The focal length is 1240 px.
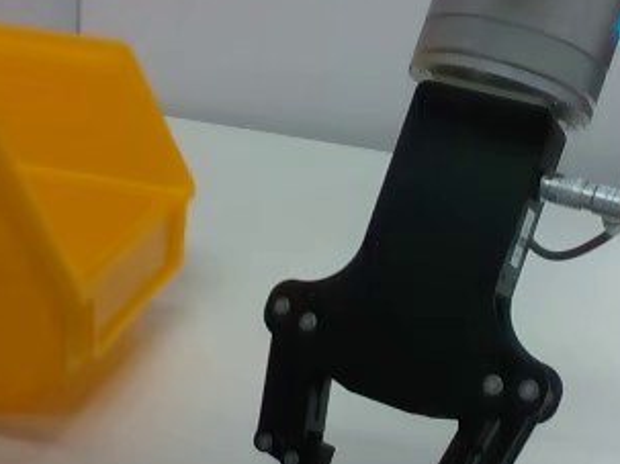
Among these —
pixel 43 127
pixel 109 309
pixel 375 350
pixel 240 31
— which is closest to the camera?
pixel 375 350

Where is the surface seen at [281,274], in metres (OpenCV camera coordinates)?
(-0.015, 0.022, 0.633)

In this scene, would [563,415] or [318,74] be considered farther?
[318,74]

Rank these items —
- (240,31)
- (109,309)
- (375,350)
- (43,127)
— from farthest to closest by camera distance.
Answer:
(240,31), (43,127), (109,309), (375,350)

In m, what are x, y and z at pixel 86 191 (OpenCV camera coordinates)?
(-0.099, -0.018, 0.551)

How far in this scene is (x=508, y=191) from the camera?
326 mm

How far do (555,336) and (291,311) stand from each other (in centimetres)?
27.8

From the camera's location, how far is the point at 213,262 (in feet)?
2.10

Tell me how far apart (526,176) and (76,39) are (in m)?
0.28

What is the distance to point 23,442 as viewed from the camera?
1.477ft

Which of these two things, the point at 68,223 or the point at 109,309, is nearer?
the point at 109,309

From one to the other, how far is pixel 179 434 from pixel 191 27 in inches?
19.46

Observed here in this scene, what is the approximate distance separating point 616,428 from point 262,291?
18.5 centimetres

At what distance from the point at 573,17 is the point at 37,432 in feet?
0.83

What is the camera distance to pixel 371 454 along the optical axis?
0.47 meters

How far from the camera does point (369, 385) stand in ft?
1.10

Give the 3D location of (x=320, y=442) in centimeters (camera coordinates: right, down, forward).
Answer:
(0.3, 6.2, 36.5)

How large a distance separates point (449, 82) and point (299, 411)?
102 millimetres

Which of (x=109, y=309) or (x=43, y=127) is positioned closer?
(x=109, y=309)

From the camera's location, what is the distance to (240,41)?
90.2 centimetres

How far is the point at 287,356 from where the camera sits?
1.141 feet

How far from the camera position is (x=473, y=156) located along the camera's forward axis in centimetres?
32.8

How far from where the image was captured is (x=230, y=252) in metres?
0.66
